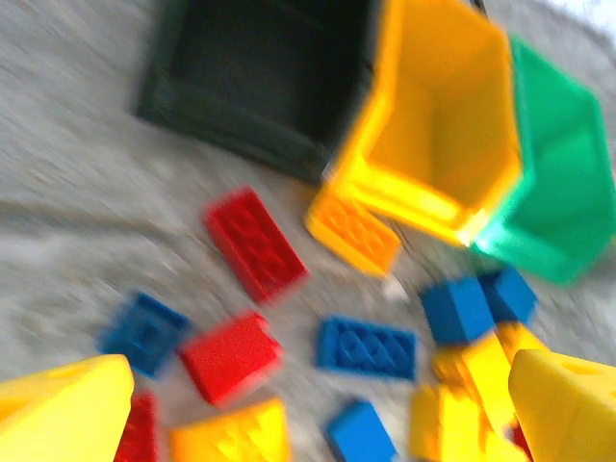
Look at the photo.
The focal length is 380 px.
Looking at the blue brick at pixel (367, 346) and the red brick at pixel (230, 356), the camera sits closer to the red brick.
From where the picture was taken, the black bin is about 28.4cm away.
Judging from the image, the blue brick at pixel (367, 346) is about 6.7cm long.
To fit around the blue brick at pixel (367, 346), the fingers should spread 3.2cm.
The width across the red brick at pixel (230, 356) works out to 4.3cm.
